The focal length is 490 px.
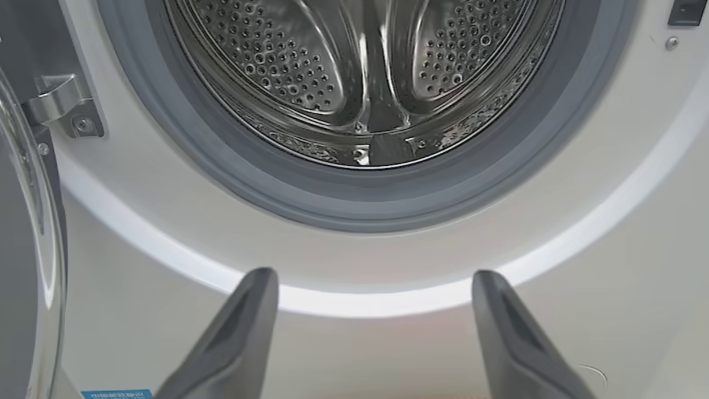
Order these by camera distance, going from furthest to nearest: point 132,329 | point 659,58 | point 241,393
point 132,329 → point 659,58 → point 241,393

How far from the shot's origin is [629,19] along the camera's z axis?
0.29m

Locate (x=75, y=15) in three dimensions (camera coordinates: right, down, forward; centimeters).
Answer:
(-16.1, -10.6, 29.0)

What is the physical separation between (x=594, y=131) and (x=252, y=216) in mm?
256

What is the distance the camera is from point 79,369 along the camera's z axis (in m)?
0.44

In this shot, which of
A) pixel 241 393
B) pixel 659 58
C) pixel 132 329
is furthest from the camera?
pixel 132 329

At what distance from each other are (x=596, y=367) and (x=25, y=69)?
502 mm

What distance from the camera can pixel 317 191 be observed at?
0.37m

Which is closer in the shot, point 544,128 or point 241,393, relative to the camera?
point 241,393

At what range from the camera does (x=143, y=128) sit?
33.4 cm

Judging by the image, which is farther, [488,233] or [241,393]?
[488,233]

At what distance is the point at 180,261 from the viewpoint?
378 millimetres

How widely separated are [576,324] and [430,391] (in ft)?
0.49

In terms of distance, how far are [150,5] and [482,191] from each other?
0.25m

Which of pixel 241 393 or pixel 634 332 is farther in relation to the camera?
pixel 634 332

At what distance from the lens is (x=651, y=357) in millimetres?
446

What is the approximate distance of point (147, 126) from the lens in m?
0.33

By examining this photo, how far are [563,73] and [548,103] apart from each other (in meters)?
0.02

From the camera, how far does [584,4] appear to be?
0.965ft

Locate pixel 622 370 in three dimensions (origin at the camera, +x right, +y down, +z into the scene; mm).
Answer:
(260, 166, 455)

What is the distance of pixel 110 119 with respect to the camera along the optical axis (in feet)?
1.07

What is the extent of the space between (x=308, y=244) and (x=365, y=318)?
79 millimetres

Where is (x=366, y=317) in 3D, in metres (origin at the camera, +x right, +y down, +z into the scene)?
(0.011, 0.099, 0.405)
